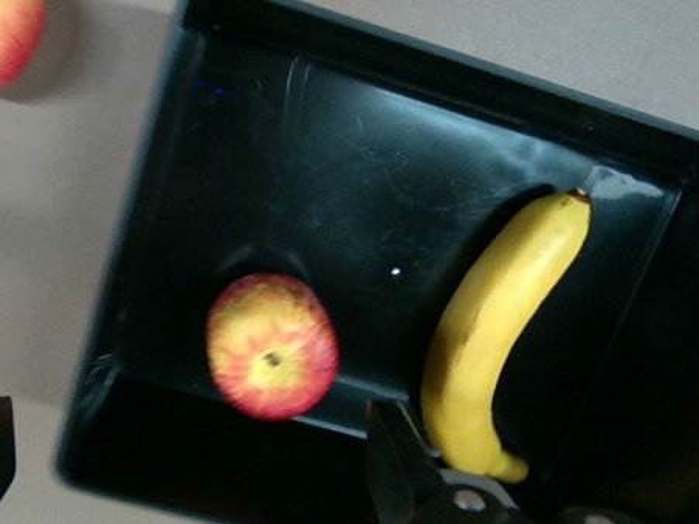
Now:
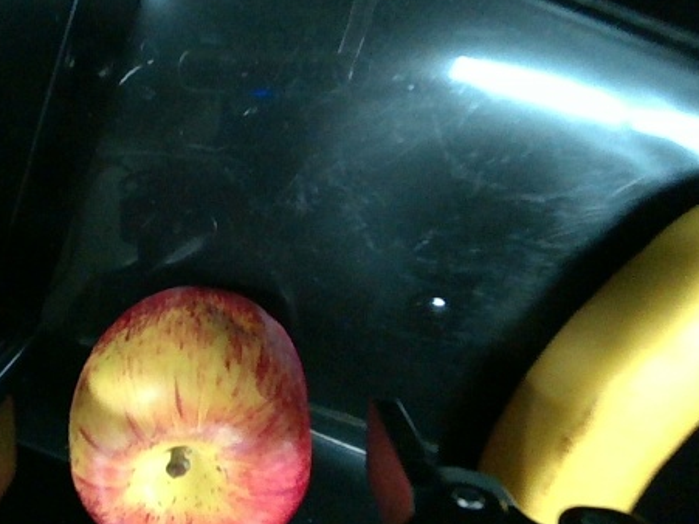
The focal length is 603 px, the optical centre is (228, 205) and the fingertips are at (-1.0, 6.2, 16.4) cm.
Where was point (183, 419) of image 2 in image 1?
[277, 336]
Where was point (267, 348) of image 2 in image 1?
[310, 299]
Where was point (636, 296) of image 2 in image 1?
[496, 256]
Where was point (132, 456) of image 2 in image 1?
[251, 358]
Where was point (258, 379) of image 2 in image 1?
[310, 313]
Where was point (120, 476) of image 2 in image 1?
[244, 370]
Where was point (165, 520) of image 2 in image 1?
[267, 391]
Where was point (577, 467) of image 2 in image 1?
[471, 349]
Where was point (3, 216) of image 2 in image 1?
[143, 241]
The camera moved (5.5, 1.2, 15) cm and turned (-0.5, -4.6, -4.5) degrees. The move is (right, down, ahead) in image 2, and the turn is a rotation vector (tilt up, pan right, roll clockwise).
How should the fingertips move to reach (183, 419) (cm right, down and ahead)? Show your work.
Same point in image 1: (277, 336)
Lens distortion: small
Corrected for the turn = (277, 336) rotated by (0.5, 4.6, 4.5) degrees = (316, 337)
Parallax in x = 316 − 183 = 133 px
Pixels from centre = 316 − 228 = 88 px
Depth = (focal length × move right − pixels from centre × move ahead) / parallax = (603 × 5.5 − 88 × 15) / 133 = (3316.5 − 1320) / 133 = 1996.5 / 133 = 15.0 cm
Right of the camera = (x − centre x) × depth / focal length = (183 − 228) × 15.0 / 603 = -1.1 cm
Down from the camera = (y − centre y) × depth / focal length = (419 − 205) × 15.0 / 603 = 5.3 cm
Offset = (right, down, depth) − fingertips = (-1.1, 5.3, 15.0) − (-1.0, 6.2, 16.4) = (-0.1, -0.9, -1.4) cm
Between the fingers? yes
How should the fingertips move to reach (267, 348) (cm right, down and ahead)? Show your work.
Same point in image 1: (310, 299)
Lens distortion: small
Corrected for the turn = (310, 299) rotated by (0.5, 4.6, 4.5) degrees = (352, 303)
Parallax in x = 352 − 267 = 85 px
Pixels from centre = 352 − 228 = 124 px
Depth = (focal length × move right − pixels from centre × move ahead) / parallax = (603 × 5.5 − 124 × 15) / 85 = (3316.5 − 1860) / 85 = 1456.5 / 85 = 17.1 cm
Right of the camera = (x − centre x) × depth / focal length = (267 − 228) × 17.1 / 603 = 1.1 cm
Down from the camera = (y − centre y) × depth / focal length = (348 − 205) × 17.1 / 603 = 4.1 cm
Offset = (right, down, depth) − fingertips = (1.1, 4.1, 17.1) − (-1.0, 6.2, 16.4) = (2.1, -2.1, 0.7) cm
Between the fingers? no
